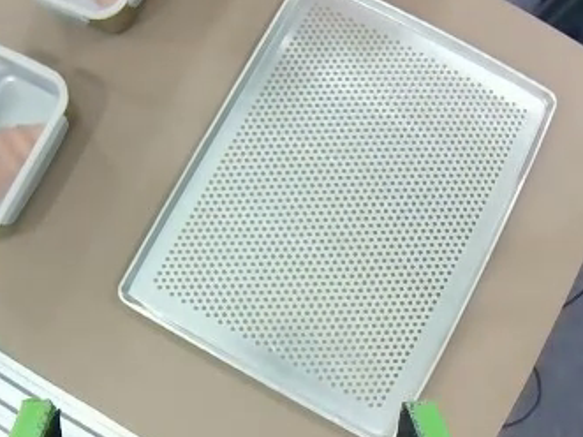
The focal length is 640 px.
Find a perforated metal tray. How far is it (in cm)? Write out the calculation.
Location: (346, 196)
Endpoints: (211, 127), (480, 278)
Size in the image = √((480 − 211)² + (278 − 127)²) = 308 px
Real size ≈ 31.1 cm
Depth = focal length × real size ÷ size in the image = 640 × 31.1 ÷ 308 = 64.6 cm
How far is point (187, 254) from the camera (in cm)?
63.1
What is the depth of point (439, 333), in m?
0.595
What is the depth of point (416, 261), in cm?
61.0
